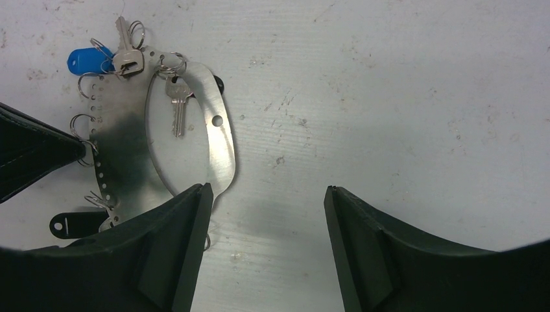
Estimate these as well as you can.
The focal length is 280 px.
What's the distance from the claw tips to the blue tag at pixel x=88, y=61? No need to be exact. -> approx 203 mm
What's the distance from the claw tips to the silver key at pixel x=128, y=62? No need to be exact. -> approx 180 mm
